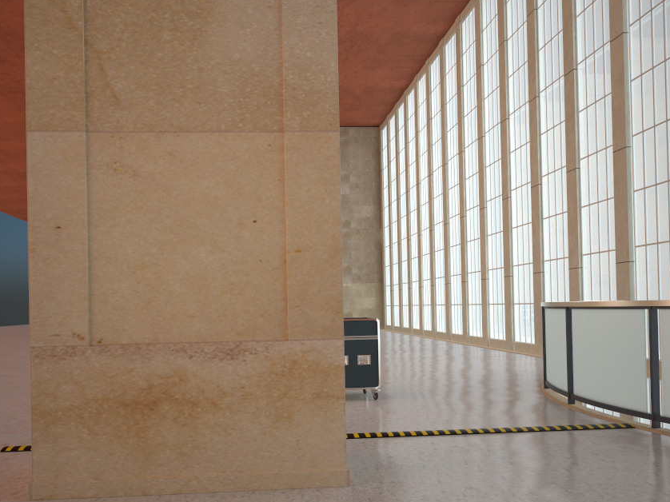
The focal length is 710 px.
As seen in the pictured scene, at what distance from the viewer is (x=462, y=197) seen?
127 feet

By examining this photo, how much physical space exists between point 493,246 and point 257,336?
2855 centimetres

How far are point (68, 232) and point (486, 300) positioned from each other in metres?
29.9

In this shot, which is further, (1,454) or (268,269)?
(1,454)

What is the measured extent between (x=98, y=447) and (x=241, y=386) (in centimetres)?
148

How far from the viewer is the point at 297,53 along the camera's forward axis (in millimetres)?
7158

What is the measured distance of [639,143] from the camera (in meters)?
21.7

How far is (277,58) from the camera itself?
7163 mm

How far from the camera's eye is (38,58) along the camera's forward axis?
6.85m

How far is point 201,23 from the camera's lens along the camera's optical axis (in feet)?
23.3

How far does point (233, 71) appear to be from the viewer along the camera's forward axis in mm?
7098

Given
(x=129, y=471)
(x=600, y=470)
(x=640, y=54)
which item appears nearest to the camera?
(x=129, y=471)

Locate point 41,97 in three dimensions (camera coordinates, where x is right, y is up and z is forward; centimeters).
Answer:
(-282, 148, 683)

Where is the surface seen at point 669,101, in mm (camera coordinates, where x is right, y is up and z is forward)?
(9236, 4097, 20156)

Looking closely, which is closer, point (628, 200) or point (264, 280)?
point (264, 280)

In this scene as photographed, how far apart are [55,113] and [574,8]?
23154 millimetres

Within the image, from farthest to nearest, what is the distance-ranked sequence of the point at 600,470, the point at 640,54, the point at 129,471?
the point at 640,54 → the point at 600,470 → the point at 129,471

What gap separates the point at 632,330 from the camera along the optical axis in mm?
10133

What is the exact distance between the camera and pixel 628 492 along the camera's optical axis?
21.4 feet

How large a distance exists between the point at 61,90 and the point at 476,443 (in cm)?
630

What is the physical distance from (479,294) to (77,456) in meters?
31.2

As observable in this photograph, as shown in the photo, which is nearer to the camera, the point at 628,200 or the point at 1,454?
the point at 1,454

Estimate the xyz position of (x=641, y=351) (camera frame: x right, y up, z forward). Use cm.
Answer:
(428, -141, 994)
